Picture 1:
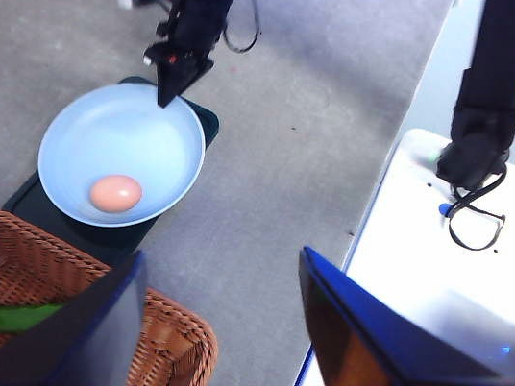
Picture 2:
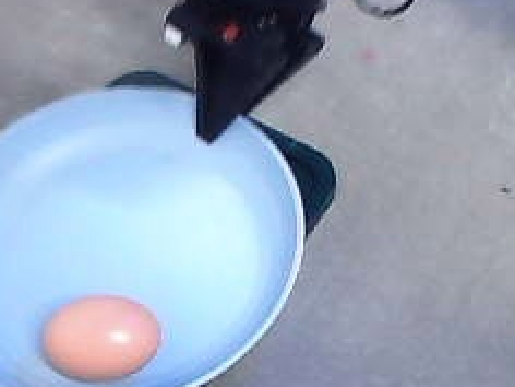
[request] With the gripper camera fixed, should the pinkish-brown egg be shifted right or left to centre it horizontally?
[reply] Right
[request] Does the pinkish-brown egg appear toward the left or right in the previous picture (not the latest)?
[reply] Left
